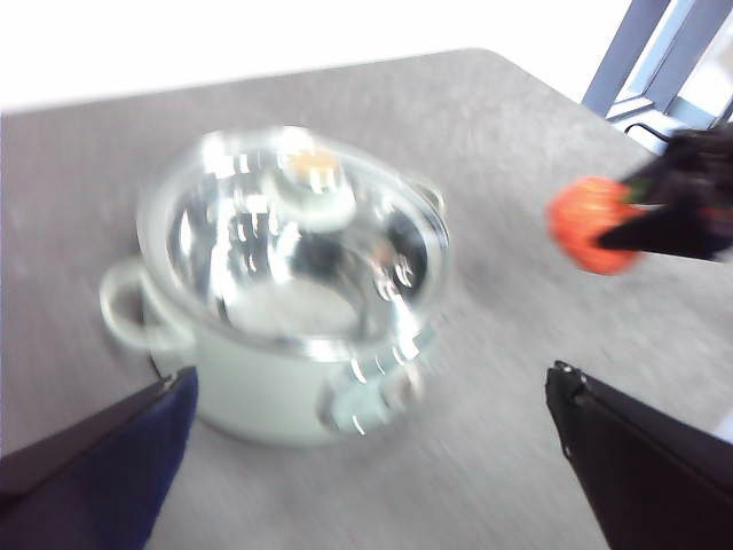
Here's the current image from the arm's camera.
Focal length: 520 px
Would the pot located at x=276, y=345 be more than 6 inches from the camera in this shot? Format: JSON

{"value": true}

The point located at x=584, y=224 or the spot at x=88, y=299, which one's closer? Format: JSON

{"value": "point located at x=584, y=224"}

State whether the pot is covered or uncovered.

Covered

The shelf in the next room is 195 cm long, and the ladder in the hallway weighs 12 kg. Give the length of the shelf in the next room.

195 cm

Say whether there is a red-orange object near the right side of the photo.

Yes, there is.

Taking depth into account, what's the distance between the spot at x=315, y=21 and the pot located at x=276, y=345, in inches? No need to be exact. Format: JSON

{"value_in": 29}

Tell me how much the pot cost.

Can't tell from the photo.

